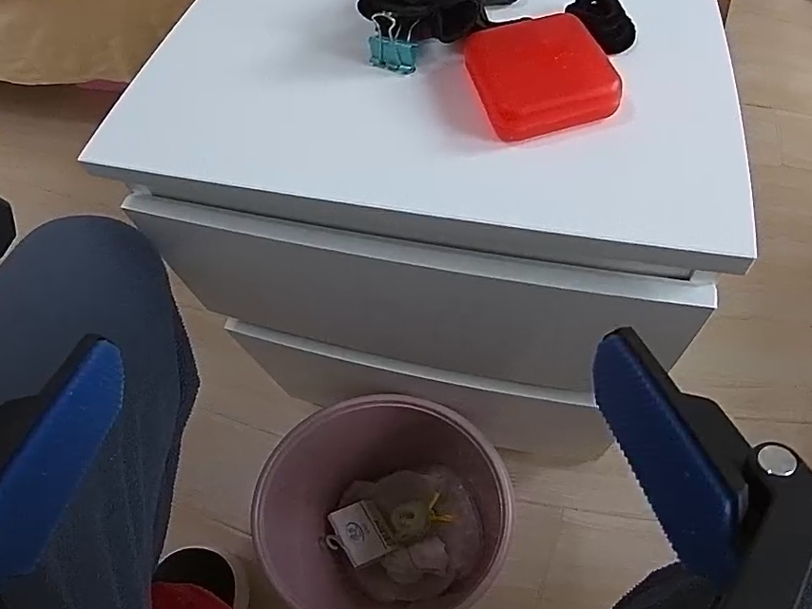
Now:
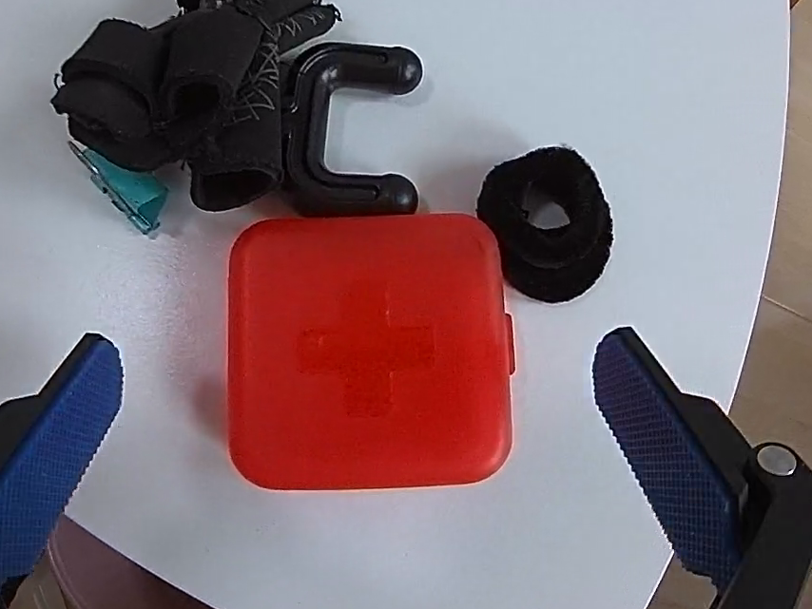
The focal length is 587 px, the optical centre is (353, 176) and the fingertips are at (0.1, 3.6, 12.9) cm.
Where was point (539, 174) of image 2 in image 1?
[589, 1]
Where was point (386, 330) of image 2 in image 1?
[547, 46]
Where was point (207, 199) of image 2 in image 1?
[445, 31]
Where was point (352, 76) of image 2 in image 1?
out of view
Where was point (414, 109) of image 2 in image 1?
[521, 6]
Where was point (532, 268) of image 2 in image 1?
[600, 34]
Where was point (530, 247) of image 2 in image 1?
[595, 24]
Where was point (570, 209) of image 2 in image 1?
[607, 7]
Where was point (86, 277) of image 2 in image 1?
[380, 99]
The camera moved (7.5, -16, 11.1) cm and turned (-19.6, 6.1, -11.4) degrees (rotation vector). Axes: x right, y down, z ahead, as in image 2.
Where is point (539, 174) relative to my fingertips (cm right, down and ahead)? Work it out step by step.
Same point in image 1: (589, 1)
Lens distortion: too large to triangulate
Depth ≈ 13.6 cm
Right of the camera ≈ 4.5 cm
Down from the camera ≈ -0.1 cm
Offset = (right, down, depth) − fingertips = (4.5, -0.1, 13.6) − (0.1, 3.6, 12.9) = (4.4, -3.7, 0.7) cm
If I closed now, would that point be between the fingertips? no
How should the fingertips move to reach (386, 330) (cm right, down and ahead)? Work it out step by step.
Same point in image 1: (547, 46)
Lens distortion: small
With the camera's turn undone = (547, 46) rotated by (19.6, -6.1, 11.4) degrees = (546, -139)
Disparity in y = -139 − 330 = -469 px
Pixels from centre = -139 − 176 = -315 px
Depth = (focal length × move down − pixels from centre × move ahead) ÷ disparity = (587 × (-16) − (-315) × 11.1) ÷ (-469) = (-9392 − (-3496.5)) ÷ (-469) = -5895.5 ÷ (-469) = 12.6 cm
Right of the camera = (x − centre x) × depth ÷ focal length = (386 − 353) × 12.6 ÷ 587 = 0.7 cm
Down from the camera = (y − centre y) × depth ÷ focal length = (330 − 176) × 12.6 ÷ 587 = 3.3 cm
Offset = (right, down, depth) − fingertips = (0.7, 3.3, 12.6) − (0.1, 3.6, 12.9) = (0.6, -0.3, -0.3) cm
If I closed now, would that point be between the fingertips? yes
